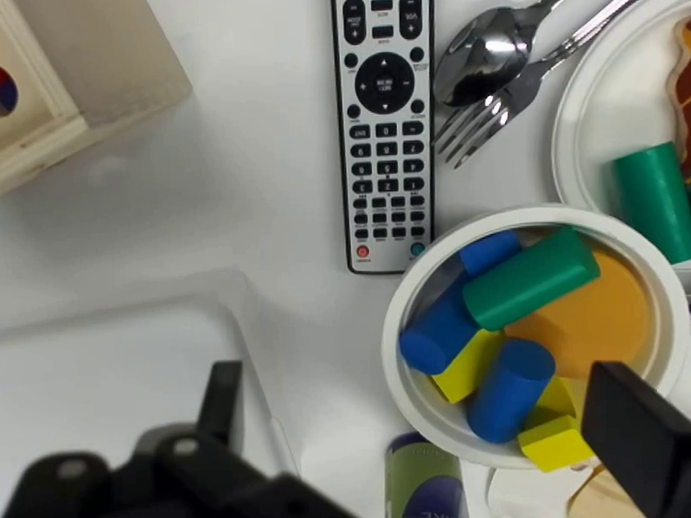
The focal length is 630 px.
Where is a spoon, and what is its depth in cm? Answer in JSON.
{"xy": [485, 57], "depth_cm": 31.9}
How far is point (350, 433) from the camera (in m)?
0.44
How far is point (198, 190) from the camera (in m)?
0.38
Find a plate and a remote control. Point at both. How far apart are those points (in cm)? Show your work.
Plate: pixel (601, 132), depth ≈ 34.0 cm
Remote control: pixel (381, 27), depth ≈ 31.7 cm
Offset across the image ≈ 12.9 cm
Depth offset = 34.0 - 31.7 = 2.3 cm
Straight-line distance = √(offset across the image² + depth offset²) = √(12.9² + 2.3²) = 13.1 cm
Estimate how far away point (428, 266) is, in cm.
33.2
